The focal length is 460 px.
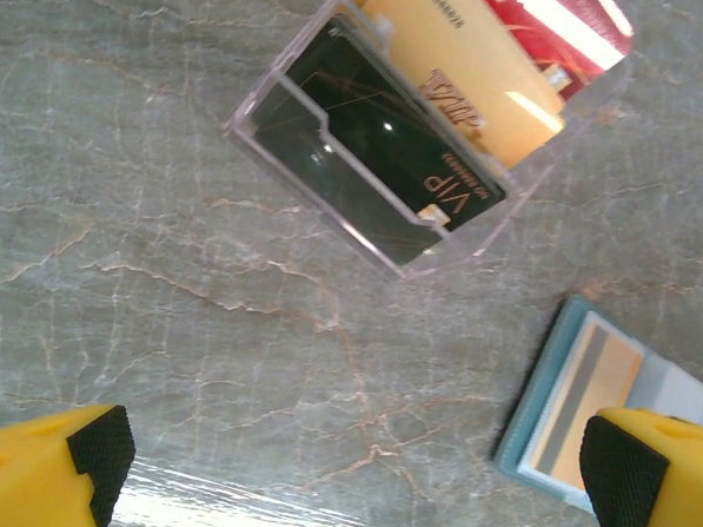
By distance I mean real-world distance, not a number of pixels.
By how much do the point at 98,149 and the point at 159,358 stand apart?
0.084 m

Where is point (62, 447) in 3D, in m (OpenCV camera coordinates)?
(-0.047, 0.030, 0.075)

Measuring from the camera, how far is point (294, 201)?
0.656ft

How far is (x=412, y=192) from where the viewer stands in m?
0.184

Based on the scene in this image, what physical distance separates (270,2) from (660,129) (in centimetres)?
24.0

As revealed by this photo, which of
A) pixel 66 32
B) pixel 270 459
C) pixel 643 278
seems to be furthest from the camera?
pixel 643 278

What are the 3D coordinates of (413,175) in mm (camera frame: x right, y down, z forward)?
(24, -34, 179)

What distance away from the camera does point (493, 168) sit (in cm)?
17.8

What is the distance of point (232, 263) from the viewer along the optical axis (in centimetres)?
19.2

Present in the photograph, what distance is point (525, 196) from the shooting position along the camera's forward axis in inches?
9.63

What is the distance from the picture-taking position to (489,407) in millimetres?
245

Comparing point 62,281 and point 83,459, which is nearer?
point 83,459

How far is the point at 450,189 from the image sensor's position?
181 mm

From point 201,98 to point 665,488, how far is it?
18.5 centimetres

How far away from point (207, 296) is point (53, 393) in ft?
0.215

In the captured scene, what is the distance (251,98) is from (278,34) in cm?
3.1

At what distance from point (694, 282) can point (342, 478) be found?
257 millimetres

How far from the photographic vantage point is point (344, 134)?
17.1 centimetres

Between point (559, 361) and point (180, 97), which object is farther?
point (559, 361)

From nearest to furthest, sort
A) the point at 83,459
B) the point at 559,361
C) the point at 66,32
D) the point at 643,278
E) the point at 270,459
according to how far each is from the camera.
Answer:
the point at 83,459 < the point at 66,32 < the point at 270,459 < the point at 559,361 < the point at 643,278

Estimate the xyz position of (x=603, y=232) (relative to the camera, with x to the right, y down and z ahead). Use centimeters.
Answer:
(14.6, -1.8, 26.7)

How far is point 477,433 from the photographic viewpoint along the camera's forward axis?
244mm

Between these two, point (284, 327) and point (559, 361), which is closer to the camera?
point (284, 327)
